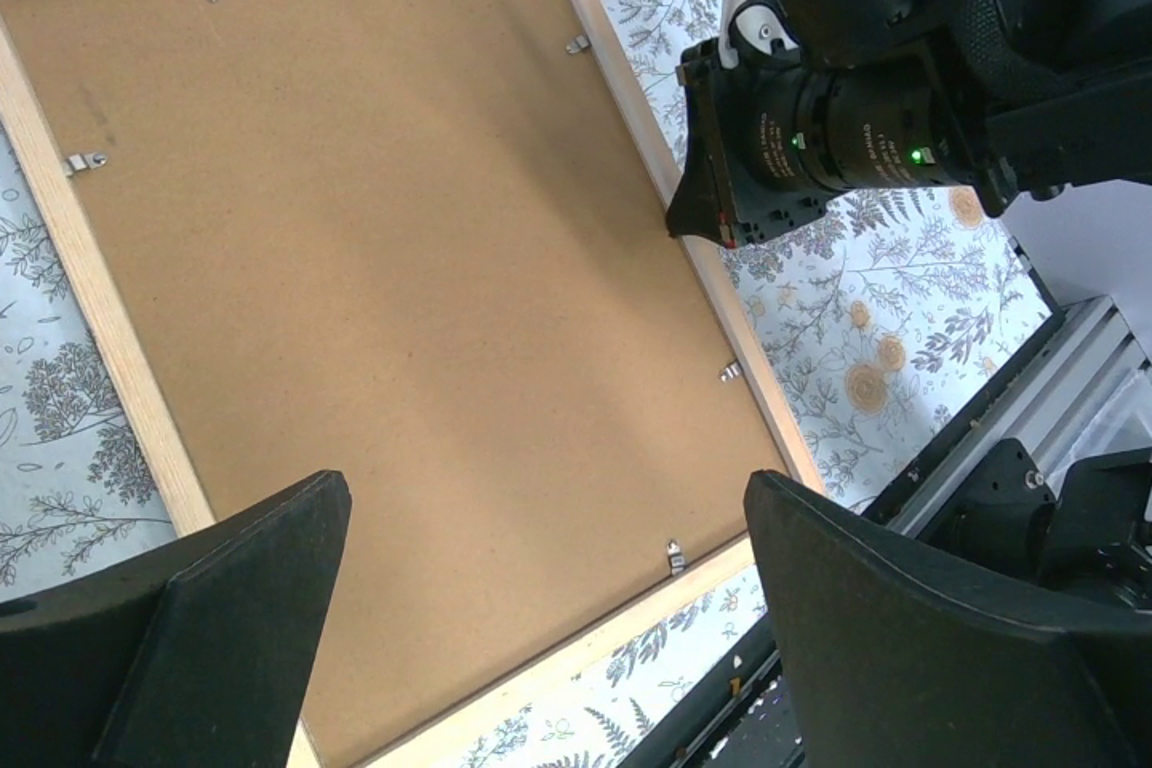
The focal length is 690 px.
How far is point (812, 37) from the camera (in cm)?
24.4
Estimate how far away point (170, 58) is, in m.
0.365
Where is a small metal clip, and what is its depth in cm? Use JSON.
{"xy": [672, 548], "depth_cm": 41.6}
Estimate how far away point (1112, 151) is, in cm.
20.9
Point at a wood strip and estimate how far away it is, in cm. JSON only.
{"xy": [55, 196], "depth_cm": 33.1}
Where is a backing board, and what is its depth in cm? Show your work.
Location: (423, 312)
Edge pixels: (162, 387), (644, 177)
Span in pixels = √((644 - 162)² + (387 - 177)²) = 526 px
Actual span ≈ 31.5 cm
Depth = focal length · actual span / span in pixels = 690 · 31.5 / 526 = 41.3 cm
